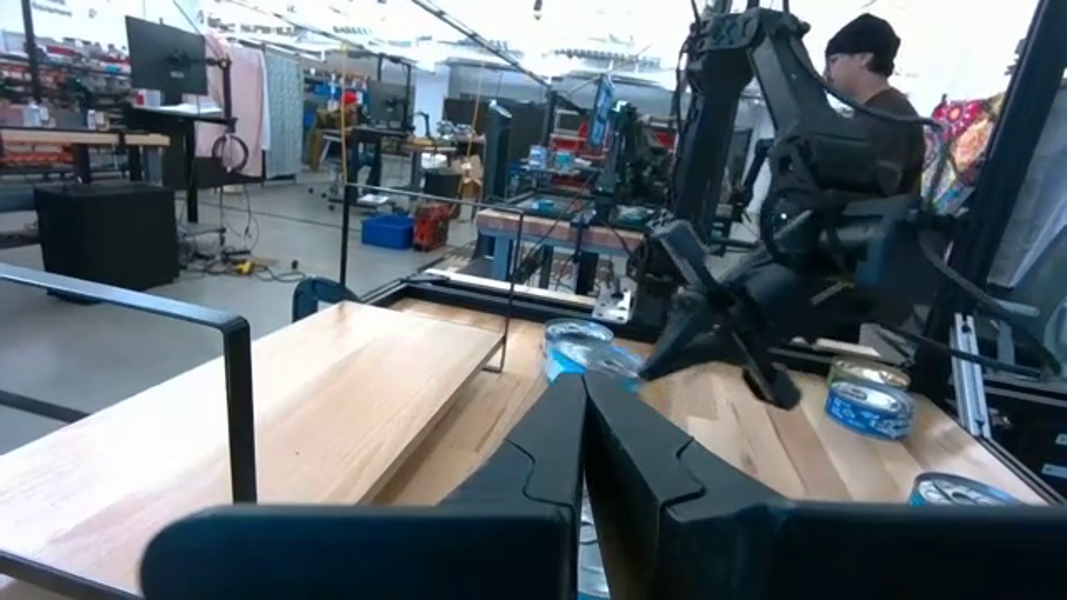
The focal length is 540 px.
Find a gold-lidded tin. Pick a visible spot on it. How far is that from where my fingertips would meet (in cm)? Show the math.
Where the fingertips would meet: at (586, 399), depth ≈ 11.0 cm
Gold-lidded tin: at (851, 367), depth ≈ 65.2 cm
Ahead = object depth − fingertip depth = 65.2 − 11.0 = 54.2 cm
Right of the fingertips ≈ 37.2 cm
Down from the fingertips ≈ 5.7 cm
Straight-line distance = √(ahead² + right² + down²) = √(54.2² + 37.2² + 5.7²) = 66.0 cm
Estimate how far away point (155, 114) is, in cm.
335.6
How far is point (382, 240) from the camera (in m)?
4.480
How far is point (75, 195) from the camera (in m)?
2.848
